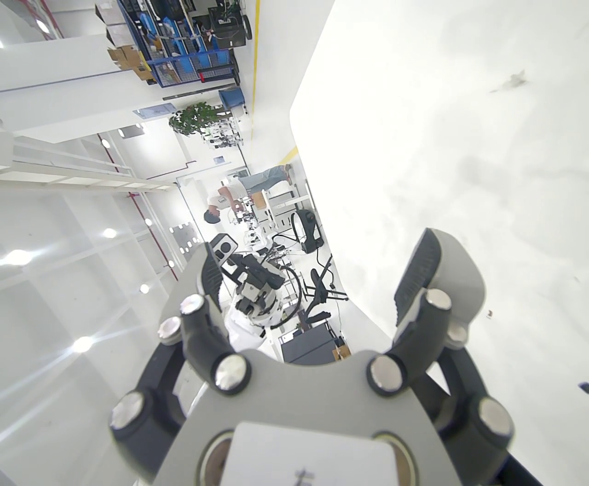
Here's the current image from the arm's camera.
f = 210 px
In camera coordinates, pixel (189, 58) has a depth of 3.79 m.
In this image, the depth of pixel (508, 249) is roughly 0.17 m.
Comparing how far pixel (543, 78) and pixel (87, 65) are from the camera, the nearer is pixel (543, 78).
